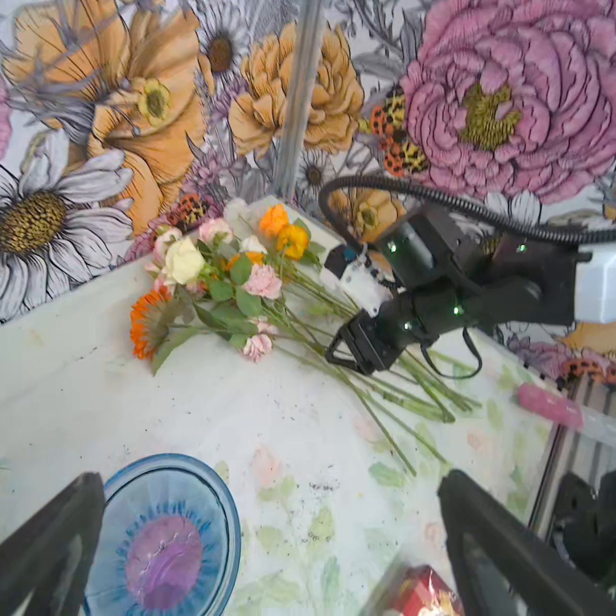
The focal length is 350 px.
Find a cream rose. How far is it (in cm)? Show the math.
Position in the image: (184, 260)
Edge pixels: (173, 244), (192, 278)
Span in pixels = √((192 - 173)² + (278 - 244)²) = 39 px
True span ≈ 5.8 cm
Distance = focal length · true span / span in pixels = 350 · 5.8 / 39 = 52.1 cm
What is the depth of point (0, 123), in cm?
42.3
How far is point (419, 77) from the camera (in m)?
0.603
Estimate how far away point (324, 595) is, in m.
0.378
